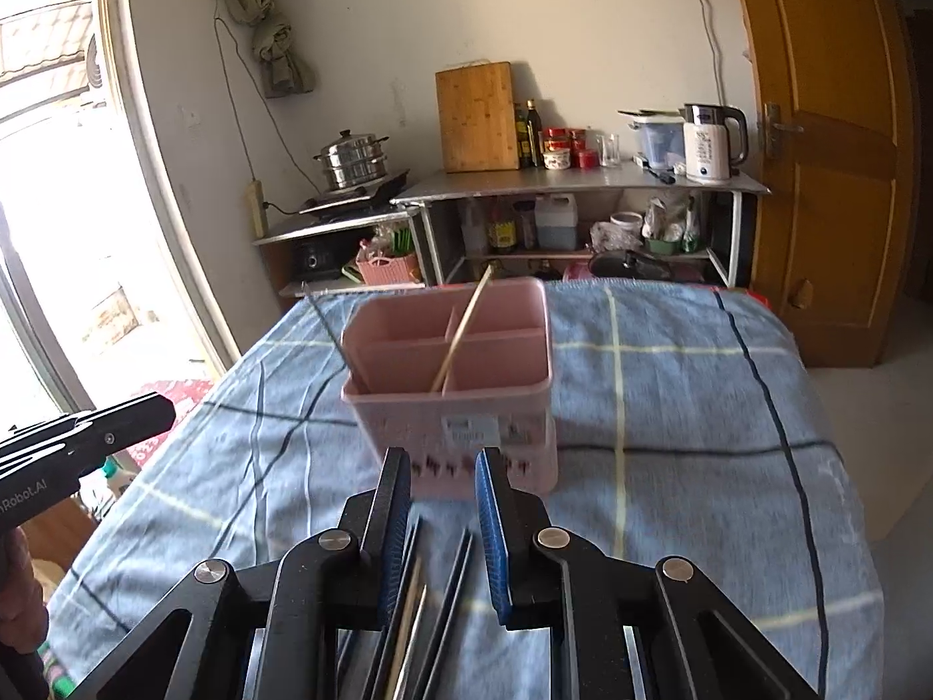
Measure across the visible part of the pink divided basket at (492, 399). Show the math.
Physical span: about 17.1 cm
Edge pixels: (440, 288), (455, 498)
Span in the image = sqrt((455 - 440)^2 + (498 - 288)^2) = 211 px
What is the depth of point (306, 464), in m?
0.383
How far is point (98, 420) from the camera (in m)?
0.134
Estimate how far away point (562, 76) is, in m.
1.228
